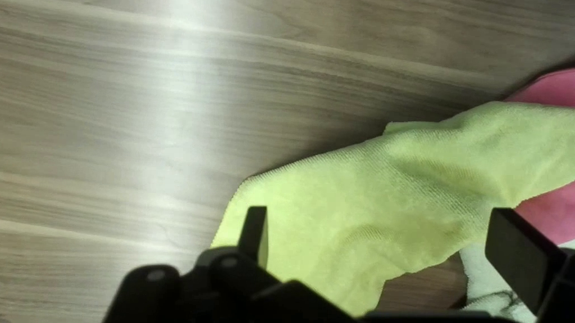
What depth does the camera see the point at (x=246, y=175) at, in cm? 32.6 centimeters.
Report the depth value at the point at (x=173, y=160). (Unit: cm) 32.3 centimeters.
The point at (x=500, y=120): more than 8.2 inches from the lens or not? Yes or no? Yes.
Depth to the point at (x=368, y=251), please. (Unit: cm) 31.0 centimeters.
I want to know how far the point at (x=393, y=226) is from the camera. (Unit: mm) 292 millimeters.
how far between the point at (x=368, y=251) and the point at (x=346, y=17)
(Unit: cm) 17.5 centimeters.
